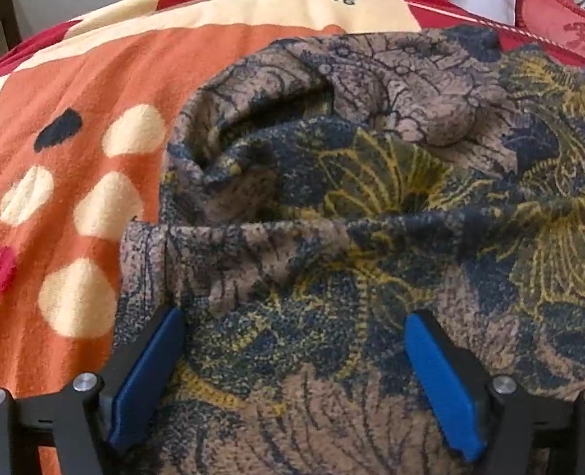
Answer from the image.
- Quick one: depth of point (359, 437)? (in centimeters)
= 8.4
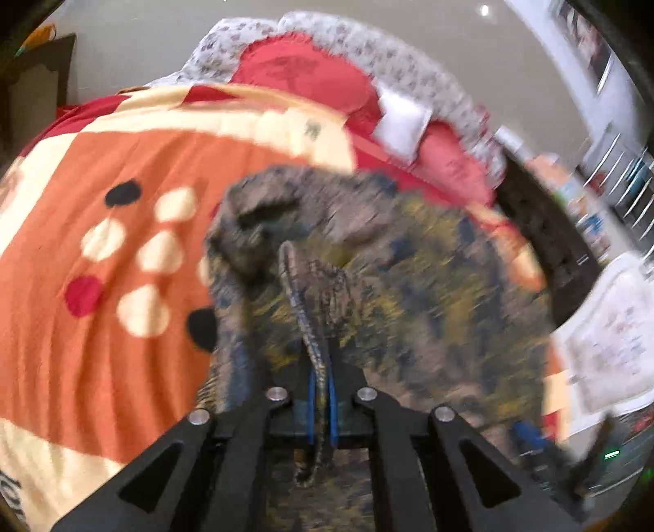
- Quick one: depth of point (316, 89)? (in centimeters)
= 46.5
